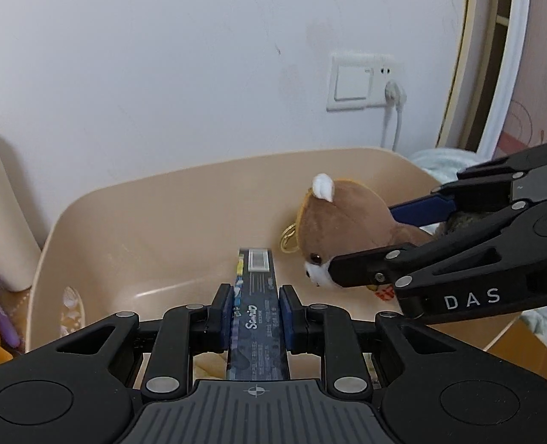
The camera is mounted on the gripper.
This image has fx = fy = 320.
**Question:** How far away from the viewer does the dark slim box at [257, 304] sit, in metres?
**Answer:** Around 0.122 metres.

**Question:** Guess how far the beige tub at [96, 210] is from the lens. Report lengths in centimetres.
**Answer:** I'd estimate 21.2 centimetres.

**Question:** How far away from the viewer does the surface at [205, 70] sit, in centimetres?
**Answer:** 32.0 centimetres or so.

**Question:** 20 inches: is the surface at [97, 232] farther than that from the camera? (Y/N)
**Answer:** N

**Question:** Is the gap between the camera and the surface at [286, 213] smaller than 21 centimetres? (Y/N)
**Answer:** N

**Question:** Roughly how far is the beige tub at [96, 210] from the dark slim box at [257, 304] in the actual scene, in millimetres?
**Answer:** That's roughly 159 millimetres.

